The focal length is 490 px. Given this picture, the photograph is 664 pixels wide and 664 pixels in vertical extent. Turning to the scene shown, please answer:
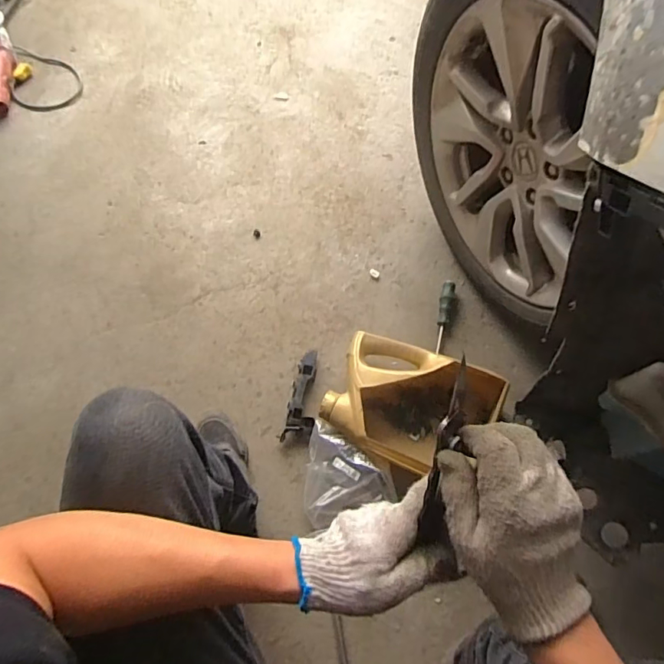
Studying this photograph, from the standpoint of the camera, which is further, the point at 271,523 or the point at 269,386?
the point at 269,386

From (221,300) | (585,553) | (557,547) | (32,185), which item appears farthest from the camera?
(32,185)

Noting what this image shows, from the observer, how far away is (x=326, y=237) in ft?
3.536

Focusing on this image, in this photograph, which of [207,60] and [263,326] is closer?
[263,326]

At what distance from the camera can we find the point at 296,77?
1.268m

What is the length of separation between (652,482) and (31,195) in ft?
4.329

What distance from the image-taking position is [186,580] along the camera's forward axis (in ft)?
1.210

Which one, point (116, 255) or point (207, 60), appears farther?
point (207, 60)

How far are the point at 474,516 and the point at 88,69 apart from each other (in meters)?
1.450

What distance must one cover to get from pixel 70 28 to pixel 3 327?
891 millimetres

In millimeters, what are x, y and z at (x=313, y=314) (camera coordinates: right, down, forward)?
(-39, -35, 1002)

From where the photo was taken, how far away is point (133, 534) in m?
0.373

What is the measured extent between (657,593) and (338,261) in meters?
0.829

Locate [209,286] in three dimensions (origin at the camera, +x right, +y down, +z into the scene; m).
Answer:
(-0.260, -0.097, 1.034)

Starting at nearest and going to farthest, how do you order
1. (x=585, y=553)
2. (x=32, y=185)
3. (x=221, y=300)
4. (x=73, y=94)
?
(x=585, y=553), (x=221, y=300), (x=32, y=185), (x=73, y=94)

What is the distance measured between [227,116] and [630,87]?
1.038 metres

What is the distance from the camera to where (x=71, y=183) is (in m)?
1.132

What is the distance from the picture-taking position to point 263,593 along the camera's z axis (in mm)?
373

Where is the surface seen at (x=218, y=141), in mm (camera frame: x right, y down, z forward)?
(-275, -464, 1185)

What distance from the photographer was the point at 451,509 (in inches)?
13.89

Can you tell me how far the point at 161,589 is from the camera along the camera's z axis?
1.191 feet

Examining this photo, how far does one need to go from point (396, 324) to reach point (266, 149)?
1.792ft

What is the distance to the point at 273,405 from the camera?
932 mm
